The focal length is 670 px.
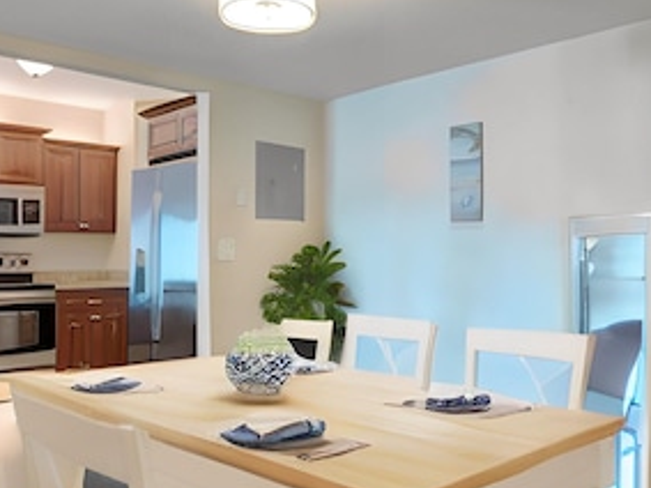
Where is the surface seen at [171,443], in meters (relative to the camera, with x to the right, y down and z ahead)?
(-0.32, 0.43, 1.45)

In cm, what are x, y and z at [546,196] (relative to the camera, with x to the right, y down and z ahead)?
(111, -23, 324)

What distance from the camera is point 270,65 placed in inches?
148

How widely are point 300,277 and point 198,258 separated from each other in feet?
2.08

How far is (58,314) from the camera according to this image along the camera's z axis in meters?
5.77

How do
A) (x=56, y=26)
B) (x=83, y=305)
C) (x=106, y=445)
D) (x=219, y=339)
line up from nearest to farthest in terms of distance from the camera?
(x=106, y=445), (x=56, y=26), (x=219, y=339), (x=83, y=305)

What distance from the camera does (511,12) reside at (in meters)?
2.82

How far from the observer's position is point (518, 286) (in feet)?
11.0

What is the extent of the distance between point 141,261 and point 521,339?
3.72 m

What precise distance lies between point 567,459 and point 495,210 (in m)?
2.21

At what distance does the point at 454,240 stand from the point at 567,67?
108cm

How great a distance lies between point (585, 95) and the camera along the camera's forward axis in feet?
10.2

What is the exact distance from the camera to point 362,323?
254 centimetres

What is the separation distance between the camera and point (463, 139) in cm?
364

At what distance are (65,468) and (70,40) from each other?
99.9 inches

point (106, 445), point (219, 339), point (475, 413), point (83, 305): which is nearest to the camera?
point (106, 445)

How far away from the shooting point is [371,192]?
421 cm

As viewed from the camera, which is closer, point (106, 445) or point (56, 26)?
point (106, 445)

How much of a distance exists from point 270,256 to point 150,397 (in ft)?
8.20

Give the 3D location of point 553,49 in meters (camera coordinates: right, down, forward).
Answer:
(1.14, -0.96, 3.24)

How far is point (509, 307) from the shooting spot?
341 cm

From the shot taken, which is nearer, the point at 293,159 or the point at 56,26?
the point at 56,26

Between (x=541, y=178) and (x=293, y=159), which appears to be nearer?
(x=541, y=178)
